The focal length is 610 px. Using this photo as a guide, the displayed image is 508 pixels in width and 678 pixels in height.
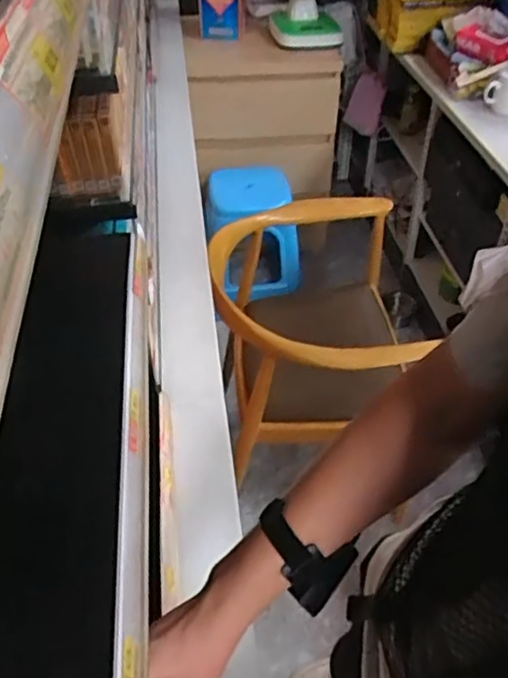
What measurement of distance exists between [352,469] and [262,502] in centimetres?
124.6

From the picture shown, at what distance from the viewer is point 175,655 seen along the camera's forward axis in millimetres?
498

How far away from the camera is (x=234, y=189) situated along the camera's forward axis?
1.916 meters

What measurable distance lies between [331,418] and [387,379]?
0.543 ft

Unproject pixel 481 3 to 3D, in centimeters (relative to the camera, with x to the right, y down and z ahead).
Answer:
(59.0, -87.1, 153.9)

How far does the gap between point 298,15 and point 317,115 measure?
0.288 m

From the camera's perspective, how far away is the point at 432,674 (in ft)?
1.244

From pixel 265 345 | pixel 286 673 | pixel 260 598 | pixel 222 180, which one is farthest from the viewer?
pixel 222 180

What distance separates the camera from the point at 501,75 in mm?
1445

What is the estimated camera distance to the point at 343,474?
498 millimetres

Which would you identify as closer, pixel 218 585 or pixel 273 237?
pixel 218 585

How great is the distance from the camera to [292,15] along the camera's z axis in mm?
1743

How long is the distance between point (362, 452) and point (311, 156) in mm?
1660

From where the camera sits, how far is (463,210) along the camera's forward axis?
5.160ft

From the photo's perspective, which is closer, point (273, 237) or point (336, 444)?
point (336, 444)

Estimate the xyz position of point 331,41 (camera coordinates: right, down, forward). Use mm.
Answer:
(227, -872, 1759)

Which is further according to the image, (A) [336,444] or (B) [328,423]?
(B) [328,423]

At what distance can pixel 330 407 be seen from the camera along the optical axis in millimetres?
1313

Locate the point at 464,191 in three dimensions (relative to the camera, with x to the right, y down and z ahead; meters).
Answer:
(0.555, -0.390, 1.584)

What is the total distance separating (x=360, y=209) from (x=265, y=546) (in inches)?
41.72

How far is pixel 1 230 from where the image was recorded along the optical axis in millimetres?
167

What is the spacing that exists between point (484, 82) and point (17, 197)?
1.557 metres

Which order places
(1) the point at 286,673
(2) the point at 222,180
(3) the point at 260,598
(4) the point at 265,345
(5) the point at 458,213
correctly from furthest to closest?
(2) the point at 222,180
(5) the point at 458,213
(1) the point at 286,673
(4) the point at 265,345
(3) the point at 260,598
